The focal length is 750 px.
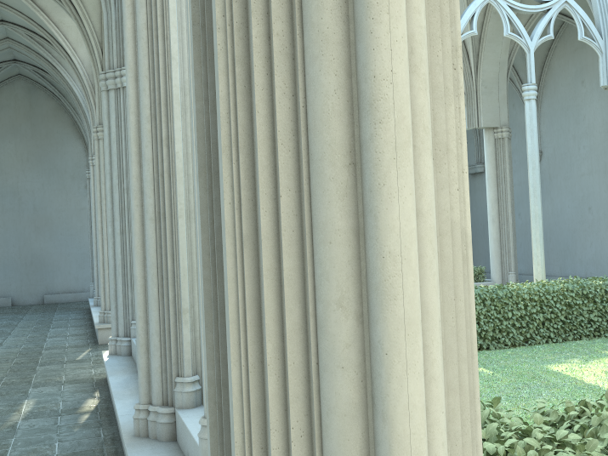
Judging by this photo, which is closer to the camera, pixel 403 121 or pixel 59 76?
pixel 403 121

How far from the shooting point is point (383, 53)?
1.75 m

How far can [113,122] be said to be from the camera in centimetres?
1000

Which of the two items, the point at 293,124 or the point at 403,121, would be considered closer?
the point at 403,121

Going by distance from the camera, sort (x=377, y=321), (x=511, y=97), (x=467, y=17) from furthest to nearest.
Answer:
(x=511, y=97), (x=467, y=17), (x=377, y=321)

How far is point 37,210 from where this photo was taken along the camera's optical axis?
85.8 feet

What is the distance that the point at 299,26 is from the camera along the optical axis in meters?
1.86

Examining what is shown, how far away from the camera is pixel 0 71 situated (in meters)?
24.4

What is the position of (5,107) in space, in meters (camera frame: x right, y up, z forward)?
(-10.02, 4.06, 25.96)

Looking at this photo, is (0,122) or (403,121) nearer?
(403,121)

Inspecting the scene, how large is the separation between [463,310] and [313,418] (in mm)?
510

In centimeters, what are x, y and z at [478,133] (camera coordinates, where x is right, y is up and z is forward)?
(601, 327, 2567)

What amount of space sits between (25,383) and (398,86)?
9.73 meters

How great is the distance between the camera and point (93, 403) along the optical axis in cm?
868

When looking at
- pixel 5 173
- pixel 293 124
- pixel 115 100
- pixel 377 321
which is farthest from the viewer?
pixel 5 173

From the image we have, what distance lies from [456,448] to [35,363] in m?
11.2

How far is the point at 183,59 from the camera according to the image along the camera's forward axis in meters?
5.53

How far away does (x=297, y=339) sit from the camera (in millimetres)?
1865

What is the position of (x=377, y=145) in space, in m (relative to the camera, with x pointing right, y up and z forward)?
(0.17, 0.19, 1.75)

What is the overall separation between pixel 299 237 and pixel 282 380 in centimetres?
36

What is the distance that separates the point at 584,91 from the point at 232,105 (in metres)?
20.3

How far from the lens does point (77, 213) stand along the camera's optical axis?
2652 cm

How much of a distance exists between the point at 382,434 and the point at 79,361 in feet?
36.4
